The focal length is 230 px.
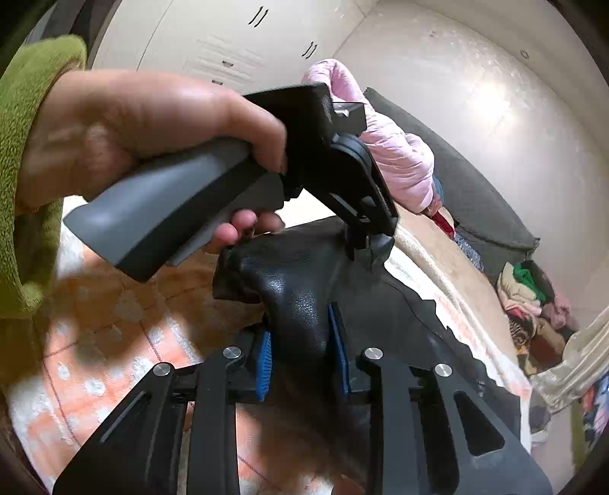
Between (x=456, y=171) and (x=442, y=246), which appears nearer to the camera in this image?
(x=442, y=246)

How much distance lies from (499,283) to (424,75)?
6.865ft

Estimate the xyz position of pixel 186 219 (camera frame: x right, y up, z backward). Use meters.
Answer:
(-0.046, 0.012, -0.084)

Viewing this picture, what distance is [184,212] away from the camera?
0.08 metres

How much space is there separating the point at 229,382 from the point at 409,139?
1435 millimetres

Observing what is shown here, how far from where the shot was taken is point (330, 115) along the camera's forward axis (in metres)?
0.11

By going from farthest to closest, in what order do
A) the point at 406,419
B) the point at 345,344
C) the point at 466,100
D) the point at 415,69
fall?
the point at 415,69 > the point at 466,100 > the point at 345,344 > the point at 406,419

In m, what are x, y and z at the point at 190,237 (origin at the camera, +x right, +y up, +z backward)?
(-0.048, 0.005, -0.091)

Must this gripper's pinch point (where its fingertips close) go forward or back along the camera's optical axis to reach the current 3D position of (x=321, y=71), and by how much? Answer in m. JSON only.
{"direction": "forward", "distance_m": 0.674}

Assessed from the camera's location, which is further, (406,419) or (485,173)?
(485,173)

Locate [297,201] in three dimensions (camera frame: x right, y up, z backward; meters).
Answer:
(-0.009, 0.080, -0.372)

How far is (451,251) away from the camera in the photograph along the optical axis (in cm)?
108.9

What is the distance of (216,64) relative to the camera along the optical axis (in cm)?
144.3

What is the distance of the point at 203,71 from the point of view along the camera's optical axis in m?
1.43

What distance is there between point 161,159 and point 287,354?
0.324 ft

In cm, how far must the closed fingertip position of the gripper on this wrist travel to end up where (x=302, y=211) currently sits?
24.3

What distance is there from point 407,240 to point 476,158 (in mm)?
1911

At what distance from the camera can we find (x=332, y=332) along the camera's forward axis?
10.0 cm

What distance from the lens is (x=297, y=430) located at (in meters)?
0.11

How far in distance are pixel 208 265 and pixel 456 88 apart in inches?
102.94

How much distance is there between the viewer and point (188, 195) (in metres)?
0.08

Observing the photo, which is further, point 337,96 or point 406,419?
point 337,96

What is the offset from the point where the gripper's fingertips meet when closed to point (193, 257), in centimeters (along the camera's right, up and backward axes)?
(-8.1, 3.1, -2.8)

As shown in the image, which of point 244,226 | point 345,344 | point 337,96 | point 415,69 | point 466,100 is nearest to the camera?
point 345,344

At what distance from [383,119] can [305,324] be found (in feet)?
3.36

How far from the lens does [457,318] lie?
0.43m

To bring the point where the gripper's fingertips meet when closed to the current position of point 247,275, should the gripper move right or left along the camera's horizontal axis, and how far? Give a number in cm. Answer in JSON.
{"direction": "left", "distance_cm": 2.6}
